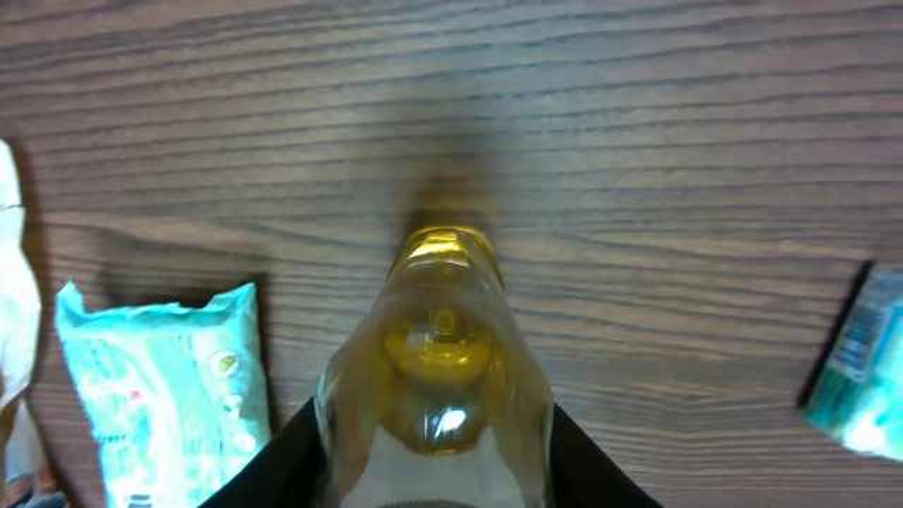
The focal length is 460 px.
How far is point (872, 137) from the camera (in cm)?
18.1
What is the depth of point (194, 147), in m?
0.189
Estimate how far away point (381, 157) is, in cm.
18.8
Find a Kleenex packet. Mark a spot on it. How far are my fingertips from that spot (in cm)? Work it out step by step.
Where the fingertips would meet: pixel (446, 419), depth ~ 9.5 cm
Kleenex packet: pixel (161, 359), depth ~ 17.8 cm
Ahead = object depth - fingertip depth = 17.8 - 9.5 = 8.3 cm
Right of the fingertips ~ -11.2 cm
Down from the fingertips ~ 0.7 cm
Distance = sqrt(ahead**2 + right**2 + down**2) = sqrt(8.3**2 + (-11.2)**2 + 0.7**2) = 14.0 cm
